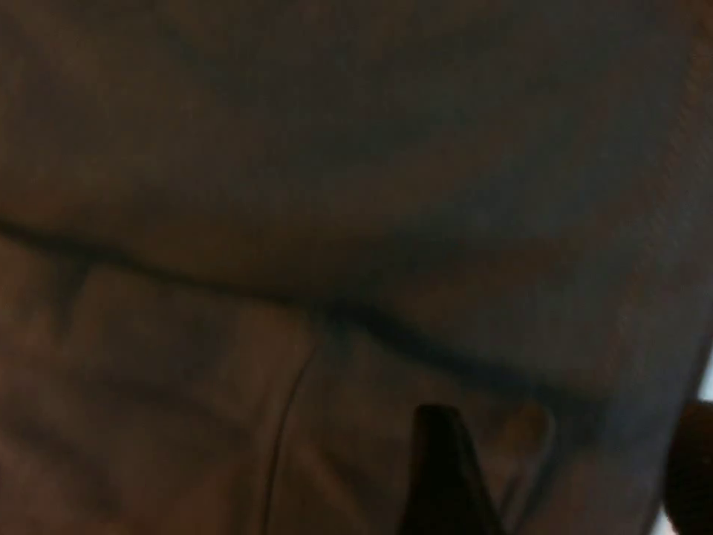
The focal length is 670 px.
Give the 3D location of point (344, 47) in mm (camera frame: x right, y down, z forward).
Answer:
(-3, -47, 144)

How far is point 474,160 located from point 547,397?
59 mm

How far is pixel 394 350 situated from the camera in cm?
15.8

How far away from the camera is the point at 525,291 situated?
15.7 centimetres

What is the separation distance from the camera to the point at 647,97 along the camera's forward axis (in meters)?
0.152

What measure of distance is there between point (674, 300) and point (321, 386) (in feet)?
0.277

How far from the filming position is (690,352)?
0.164m

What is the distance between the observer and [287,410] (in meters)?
0.157

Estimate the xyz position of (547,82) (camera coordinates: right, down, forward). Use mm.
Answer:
(41, -40, 149)

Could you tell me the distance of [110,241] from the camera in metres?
0.147

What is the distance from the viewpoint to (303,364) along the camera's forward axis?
0.510 feet

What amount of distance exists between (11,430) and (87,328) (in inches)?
1.20

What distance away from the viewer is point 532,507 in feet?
0.545

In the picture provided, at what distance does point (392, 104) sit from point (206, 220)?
0.157 feet

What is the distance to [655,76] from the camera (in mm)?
151

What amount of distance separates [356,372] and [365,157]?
0.049 m

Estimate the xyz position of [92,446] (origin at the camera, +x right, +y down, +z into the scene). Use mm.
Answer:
(-62, 42, 155)

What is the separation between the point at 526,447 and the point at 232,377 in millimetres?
72
